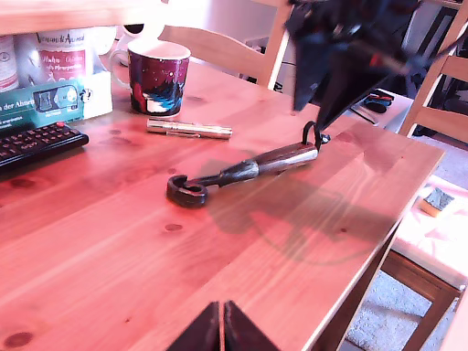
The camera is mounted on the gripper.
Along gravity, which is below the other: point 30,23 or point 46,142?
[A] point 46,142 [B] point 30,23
[A]
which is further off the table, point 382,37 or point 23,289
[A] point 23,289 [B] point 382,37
[B]
